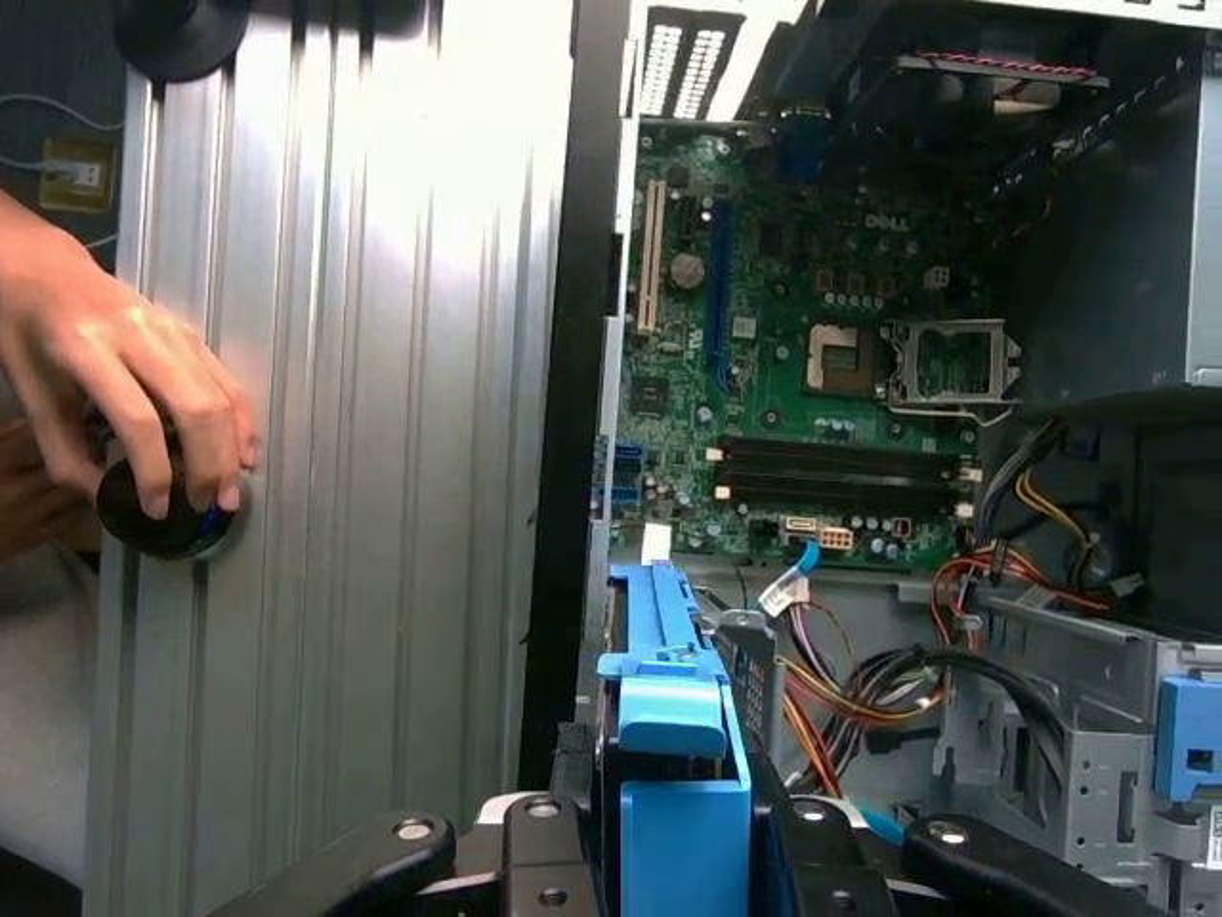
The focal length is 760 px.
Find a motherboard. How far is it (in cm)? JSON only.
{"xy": [808, 358], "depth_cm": 44.1}
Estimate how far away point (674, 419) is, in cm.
43.6
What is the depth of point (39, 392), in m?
0.38
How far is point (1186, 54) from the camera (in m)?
0.32
